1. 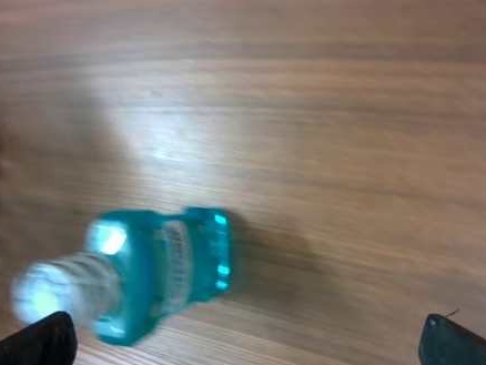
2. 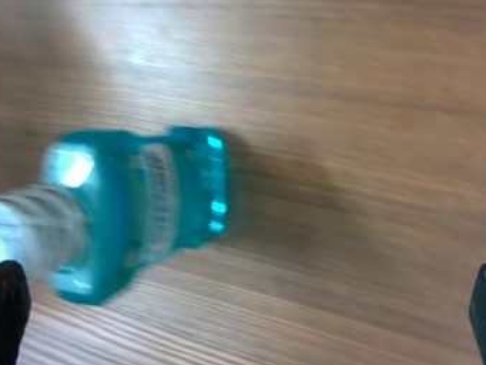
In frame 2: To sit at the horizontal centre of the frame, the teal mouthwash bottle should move right.
